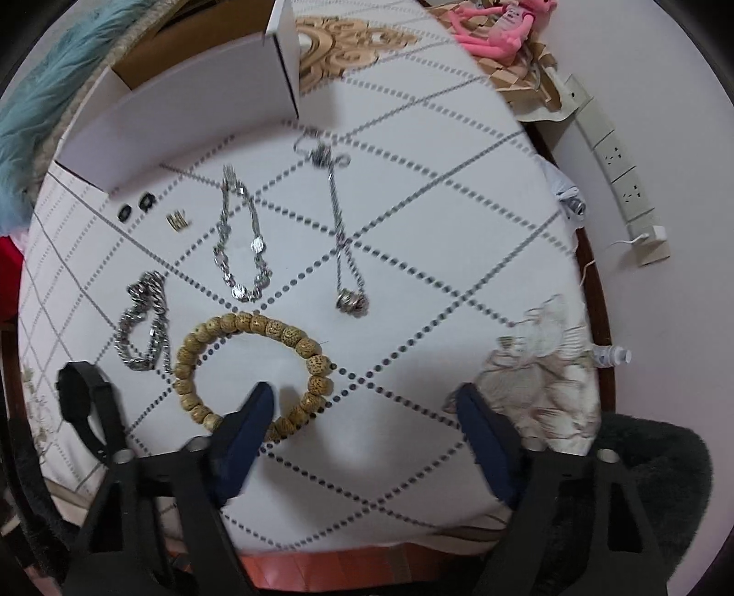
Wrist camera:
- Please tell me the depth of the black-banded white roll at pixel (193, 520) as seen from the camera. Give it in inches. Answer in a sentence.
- I can't find the black-banded white roll in this picture.
- Where in the image can you see an open white box?
- (184, 115)
- distance the spot at (226, 164) and the spot at (152, 350)
Give it in inches. Answer in a sentence.
- From the spot at (226, 164) to the spot at (152, 350) it is 4.8 inches.
- depth of the spot at (162, 280)
Give it in inches. Answer in a sentence.
- Along the camera's viewing axis, the spot at (162, 280) is 5.4 inches out.
